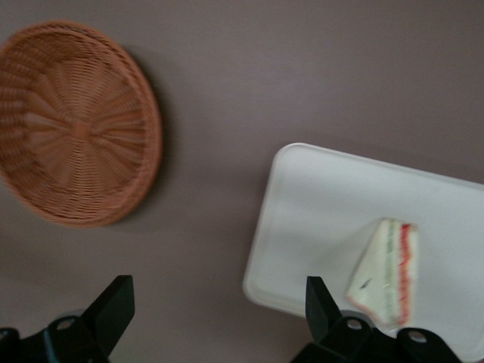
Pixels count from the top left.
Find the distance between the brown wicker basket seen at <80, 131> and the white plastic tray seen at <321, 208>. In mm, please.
Approximately 394 mm.

